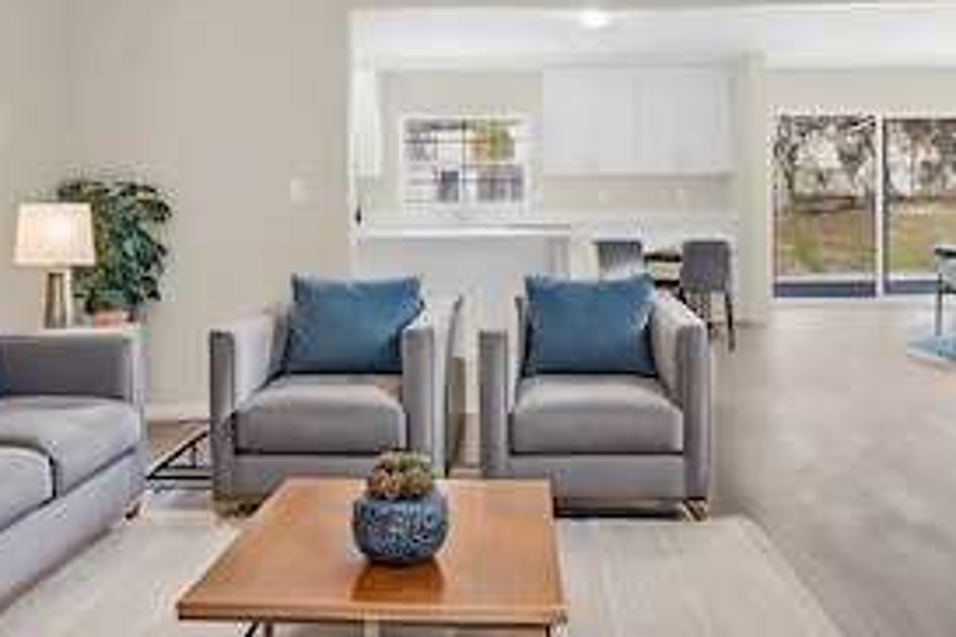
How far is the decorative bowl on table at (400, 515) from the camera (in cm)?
225.8
